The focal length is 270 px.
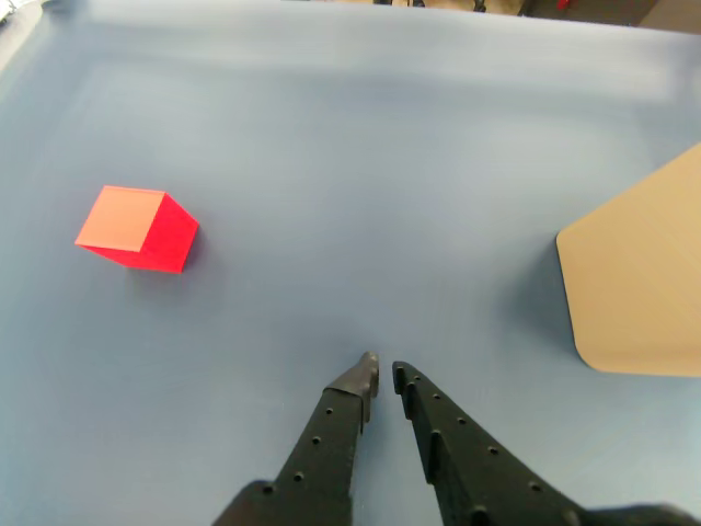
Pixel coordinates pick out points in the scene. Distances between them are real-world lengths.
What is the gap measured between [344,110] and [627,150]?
0.19m

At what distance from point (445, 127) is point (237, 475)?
0.758 ft

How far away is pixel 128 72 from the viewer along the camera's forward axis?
0.654 feet

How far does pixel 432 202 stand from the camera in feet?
0.55

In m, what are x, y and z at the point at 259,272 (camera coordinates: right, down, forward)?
(-0.048, 0.006, 0.153)

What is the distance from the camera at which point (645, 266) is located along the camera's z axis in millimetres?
108

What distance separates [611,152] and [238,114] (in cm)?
25.5

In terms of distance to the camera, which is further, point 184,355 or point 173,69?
point 173,69

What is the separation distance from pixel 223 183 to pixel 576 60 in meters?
0.28

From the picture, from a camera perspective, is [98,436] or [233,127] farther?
[233,127]

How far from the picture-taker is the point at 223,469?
123 mm

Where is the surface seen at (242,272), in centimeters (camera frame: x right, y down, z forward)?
(-5.7, 0.5, 15.3)

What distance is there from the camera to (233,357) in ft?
0.45

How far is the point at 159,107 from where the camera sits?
0.620 feet

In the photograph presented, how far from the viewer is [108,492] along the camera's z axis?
12.0cm

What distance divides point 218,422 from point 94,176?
0.17 metres

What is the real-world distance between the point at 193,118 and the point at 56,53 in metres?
0.14

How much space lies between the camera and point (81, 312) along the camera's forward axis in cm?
14.5

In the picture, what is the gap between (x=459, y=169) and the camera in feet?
0.57

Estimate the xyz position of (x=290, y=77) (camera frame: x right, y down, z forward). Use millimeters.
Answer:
(-38, -136, 198)
